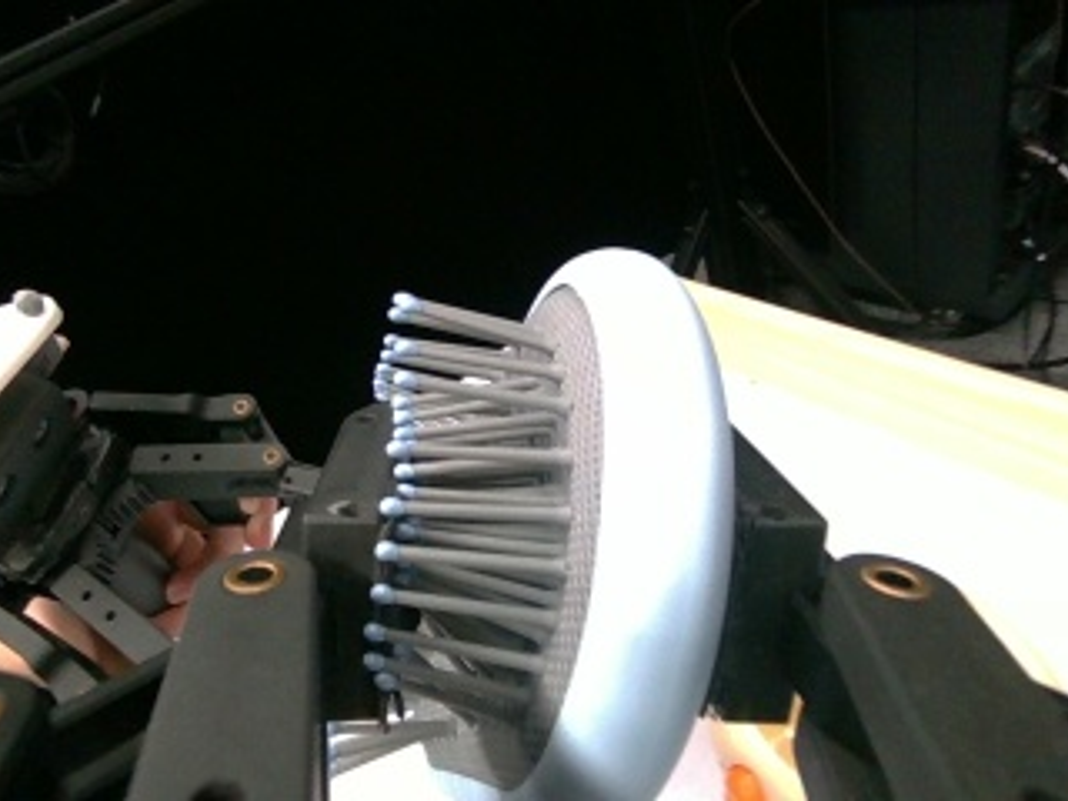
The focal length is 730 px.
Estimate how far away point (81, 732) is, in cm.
6.3
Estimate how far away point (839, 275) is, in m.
1.396
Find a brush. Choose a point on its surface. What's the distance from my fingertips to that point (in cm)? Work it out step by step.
Where the fingertips would meet: at (513, 456), depth ≈ 11.2 cm
Brush: at (552, 552), depth ≈ 8.0 cm
Forward = object depth - fingertip depth = 8.0 - 11.2 = -3.2 cm
Right of the fingertips ≈ 0.2 cm
Down from the fingertips ≈ 0.8 cm
Straight-line distance = √(forward² + right² + down²) = √((-3.2)² + 0.2² + 0.8²) = 3.3 cm
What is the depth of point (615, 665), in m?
0.069
